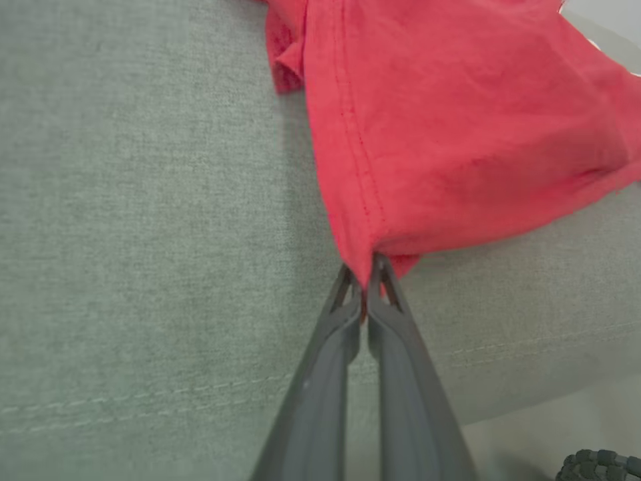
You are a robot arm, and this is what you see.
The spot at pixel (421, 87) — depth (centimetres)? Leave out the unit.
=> 17.6
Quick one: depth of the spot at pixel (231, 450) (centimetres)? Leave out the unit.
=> 12.2
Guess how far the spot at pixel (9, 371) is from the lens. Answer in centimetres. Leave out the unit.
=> 10.5
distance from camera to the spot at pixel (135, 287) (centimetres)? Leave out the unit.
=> 11.9
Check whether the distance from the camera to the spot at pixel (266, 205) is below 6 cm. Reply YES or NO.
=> NO
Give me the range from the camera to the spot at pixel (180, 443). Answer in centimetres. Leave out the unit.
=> 11.7
